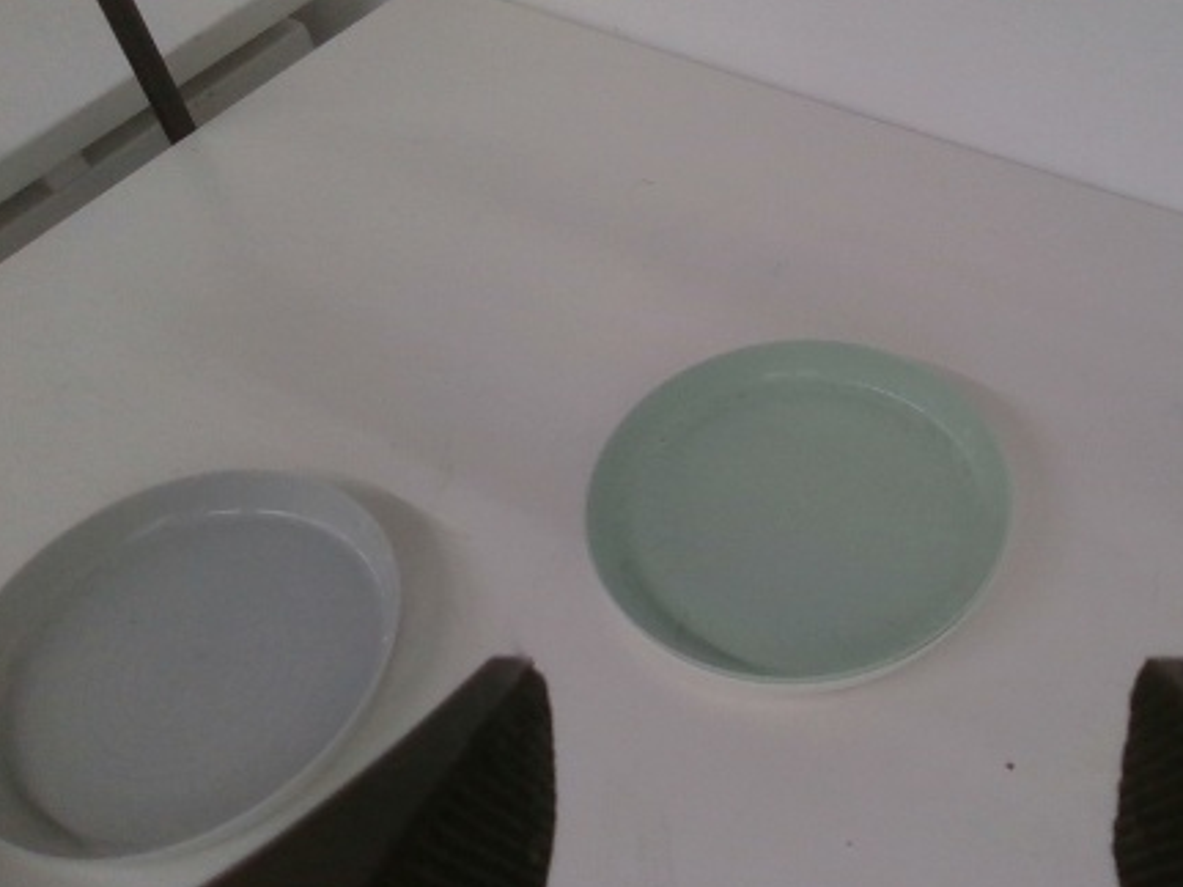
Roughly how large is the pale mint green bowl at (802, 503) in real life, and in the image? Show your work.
Physical size ≈ 18.3 cm
Edge pixels: (588, 513), (1008, 513)
Size in the image = 1008 - 588 = 420 px
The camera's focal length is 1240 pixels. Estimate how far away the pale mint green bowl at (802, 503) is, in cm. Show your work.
Depth = focal length × physical size / size in the image = 1240 × 18.3 / 420 = 54.0 cm
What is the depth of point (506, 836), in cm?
10.1
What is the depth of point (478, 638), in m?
0.52
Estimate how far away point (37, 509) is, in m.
0.59
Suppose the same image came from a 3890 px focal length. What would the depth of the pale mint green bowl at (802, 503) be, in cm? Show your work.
Depth = focal length × physical size / size in the image = 3890 × 18.3 / 420 = 169.5 cm
